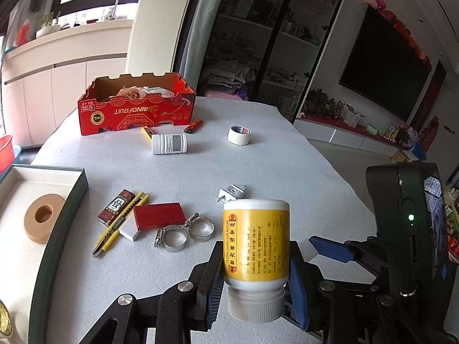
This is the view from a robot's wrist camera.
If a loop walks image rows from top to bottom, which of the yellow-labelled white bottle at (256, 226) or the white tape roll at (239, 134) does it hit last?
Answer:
the yellow-labelled white bottle
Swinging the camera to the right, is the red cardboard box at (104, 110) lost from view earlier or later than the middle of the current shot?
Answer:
earlier
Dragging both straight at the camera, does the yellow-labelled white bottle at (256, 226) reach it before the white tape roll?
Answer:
yes
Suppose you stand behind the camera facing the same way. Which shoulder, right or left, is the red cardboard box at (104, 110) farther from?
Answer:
right
